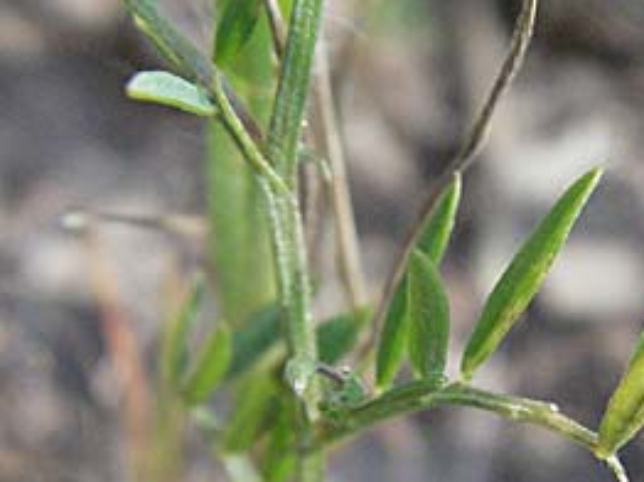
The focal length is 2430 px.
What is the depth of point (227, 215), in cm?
18.1
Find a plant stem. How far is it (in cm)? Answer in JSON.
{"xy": [291, 146], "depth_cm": 15.0}
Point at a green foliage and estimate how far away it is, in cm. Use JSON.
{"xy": [399, 296], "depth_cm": 16.3}
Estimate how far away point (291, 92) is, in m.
0.148
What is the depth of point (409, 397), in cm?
15.2
